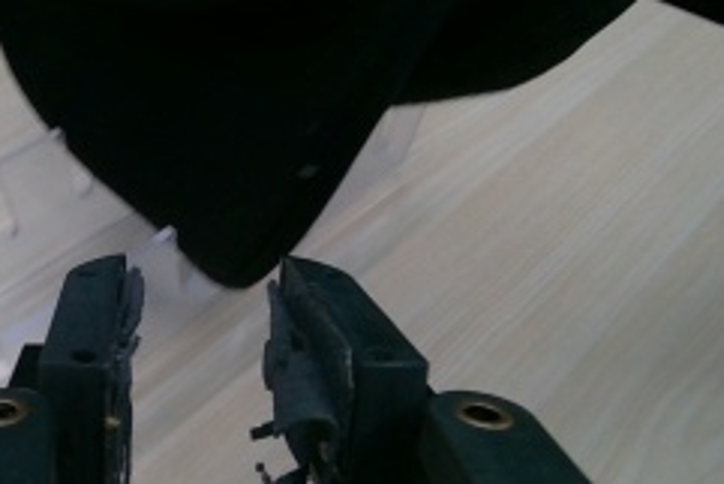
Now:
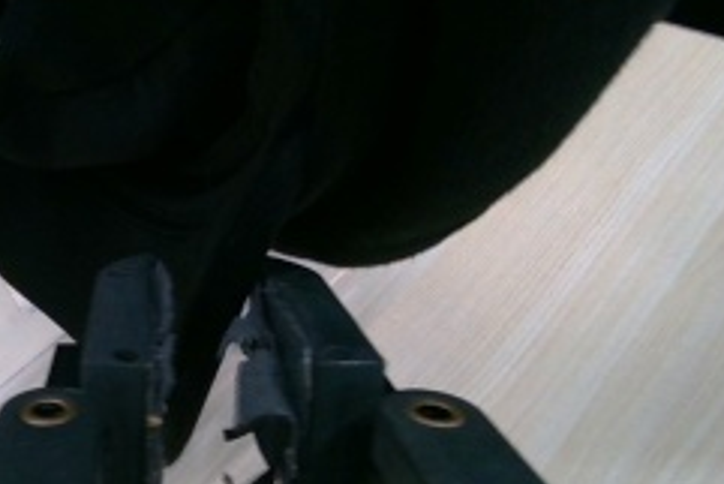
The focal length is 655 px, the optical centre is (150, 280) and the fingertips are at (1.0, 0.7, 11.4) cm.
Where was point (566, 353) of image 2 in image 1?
[583, 291]
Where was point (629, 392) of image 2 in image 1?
[636, 331]
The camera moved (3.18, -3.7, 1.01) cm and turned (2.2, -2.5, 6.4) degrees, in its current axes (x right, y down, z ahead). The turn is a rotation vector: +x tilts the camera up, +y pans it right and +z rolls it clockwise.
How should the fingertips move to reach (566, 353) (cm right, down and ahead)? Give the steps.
In image 1: (583, 291)
Lens distortion: small
With the camera's turn undone = (583, 291) rotated by (-2.2, 2.5, -6.4) degrees = (625, 265)
Parallax in y = 265 - 353 = -88 px
Pixels from centre = 265 - 280 = -15 px
Depth = (focal length × move down - pixels from centre × move ahead) / parallax = (655 × (-3.7) - (-15) × 1.01) / (-88) = (-2423.5 - (-15.15)) / (-88) = -2408.35 / (-88) = 27.4 cm
Right of the camera ≈ 17.6 cm
Down from the camera ≈ 3.1 cm
Offset = (right, down, depth) - fingertips = (17.6, 3.1, 27.4) - (1.0, 0.7, 11.4) = (16.6, 2.4, 16.0) cm
Between the fingers? no
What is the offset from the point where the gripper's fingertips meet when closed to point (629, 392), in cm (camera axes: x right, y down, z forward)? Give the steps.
In image 1: (636, 331)
Lens distortion: small
With the camera's turn undone = (636, 331) rotated by (-2.2, 2.5, -6.4) degrees = (687, 300)
Parallax in y = 300 - 392 = -92 px
Pixels from centre = 300 - 280 = 20 px
Depth = (focal length × move down - pixels from centre × move ahead) / parallax = (655 × (-3.7) - 20 × 1.01) / (-92) = (-2423.5 - 20.2) / (-92) = -2443.7 / (-92) = 26.6 cm
Right of the camera ≈ 19.7 cm
Down from the camera ≈ 4.6 cm
Offset = (right, down, depth) - fingertips = (19.7, 4.6, 26.6) - (1.0, 0.7, 11.4) = (18.7, 3.9, 15.2) cm
Between the fingers? no
